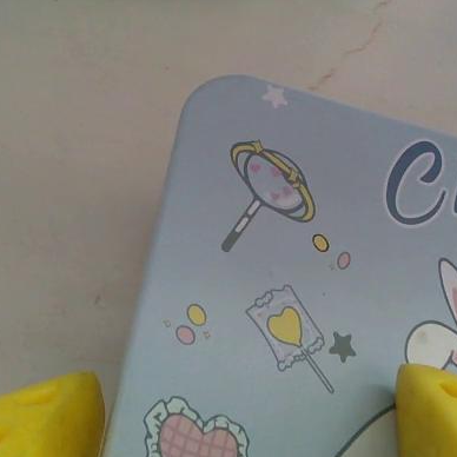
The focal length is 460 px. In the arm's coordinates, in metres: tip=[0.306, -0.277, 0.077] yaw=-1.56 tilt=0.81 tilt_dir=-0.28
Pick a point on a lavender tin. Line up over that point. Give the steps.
Lavender tin: pixel (331, 295)
Going straight down, the gripper lands at: (245, 395)
Offset right in the picture ≈ 0.017 m
Offset up in the picture ≈ 0.020 m
Picture right, in the arm's axes = (cos(yaw), sin(yaw)) = (cos(-1.56), sin(-1.56)) = (0.011, -1.000)
Picture up, in the arm's axes = (-sin(yaw), cos(yaw)) = (1.000, 0.011)
Move = offset right × picture right + offset up × picture up = 0.017 × (0.011, -1.000) + 0.020 × (1.000, 0.011) = (0.020, -0.017) m
New position = tip + move = (0.306, -0.277) + (0.020, -0.017) = (0.326, -0.294) m
Length of the move = √(0.020² + (-0.017)²) = 0.026 m
Lined up before the move (within 0.02 m)? 0.026 ≥ 0.02, so no
